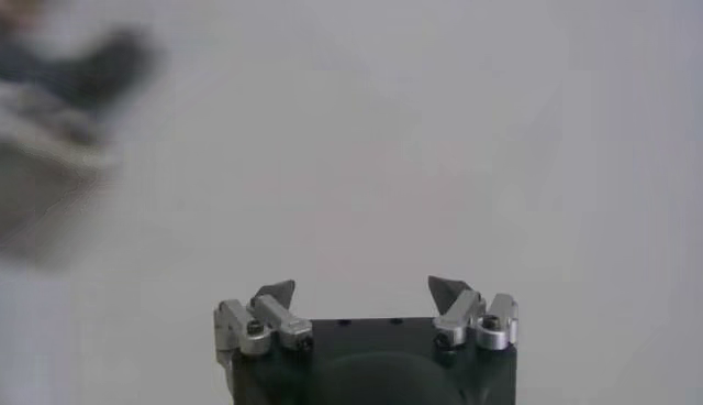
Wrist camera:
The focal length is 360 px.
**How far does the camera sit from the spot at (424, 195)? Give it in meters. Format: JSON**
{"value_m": 0.390}

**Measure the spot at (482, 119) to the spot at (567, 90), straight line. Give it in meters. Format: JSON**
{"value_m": 0.086}

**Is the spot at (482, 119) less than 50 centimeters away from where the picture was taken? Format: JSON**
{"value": true}

